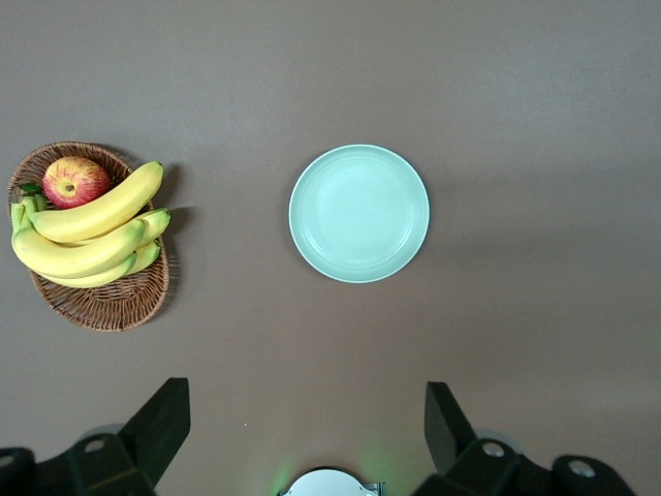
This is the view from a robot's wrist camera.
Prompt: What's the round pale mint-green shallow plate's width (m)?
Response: approximately 0.199 m

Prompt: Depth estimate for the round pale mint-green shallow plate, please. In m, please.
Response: approximately 0.585 m

